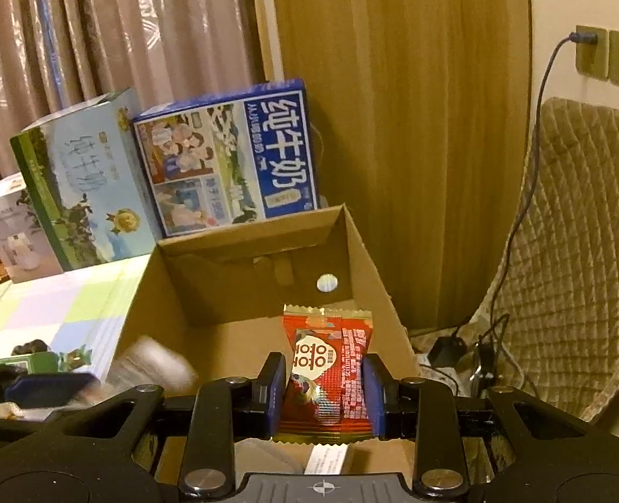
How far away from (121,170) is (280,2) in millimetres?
371

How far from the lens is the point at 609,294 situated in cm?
48.5

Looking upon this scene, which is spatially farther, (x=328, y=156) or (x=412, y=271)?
(x=412, y=271)

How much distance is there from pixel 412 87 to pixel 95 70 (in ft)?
3.959

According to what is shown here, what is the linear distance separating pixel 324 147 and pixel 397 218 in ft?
0.702

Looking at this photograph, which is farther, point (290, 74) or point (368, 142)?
point (368, 142)

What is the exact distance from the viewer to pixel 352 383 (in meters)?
0.135

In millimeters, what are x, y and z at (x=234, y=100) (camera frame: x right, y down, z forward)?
(-112, -224, 565)

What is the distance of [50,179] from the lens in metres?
0.550

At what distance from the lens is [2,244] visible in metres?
0.590

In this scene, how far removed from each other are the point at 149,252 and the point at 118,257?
0.060 meters

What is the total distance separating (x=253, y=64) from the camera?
1.333 metres

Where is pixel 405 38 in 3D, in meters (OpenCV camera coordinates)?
(0.164, -0.375, 0.626)

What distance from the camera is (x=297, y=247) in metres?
0.435

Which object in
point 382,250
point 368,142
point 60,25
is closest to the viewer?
point 368,142

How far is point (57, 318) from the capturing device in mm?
535

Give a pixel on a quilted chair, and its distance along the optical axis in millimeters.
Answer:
(610, 239), 481 millimeters

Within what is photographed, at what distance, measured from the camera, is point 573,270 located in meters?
0.573

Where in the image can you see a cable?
(535, 135)

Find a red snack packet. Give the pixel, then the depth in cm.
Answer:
(327,368), 13.8 cm
